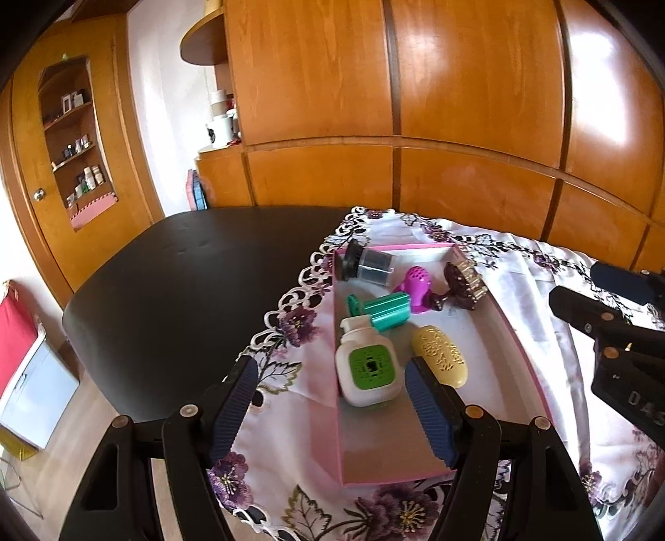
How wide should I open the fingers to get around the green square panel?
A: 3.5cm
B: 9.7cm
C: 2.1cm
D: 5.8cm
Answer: A
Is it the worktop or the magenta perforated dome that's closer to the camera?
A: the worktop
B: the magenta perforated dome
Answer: B
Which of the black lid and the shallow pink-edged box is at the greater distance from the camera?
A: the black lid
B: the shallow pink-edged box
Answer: A
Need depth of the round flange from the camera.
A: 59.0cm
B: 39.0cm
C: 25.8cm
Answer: C
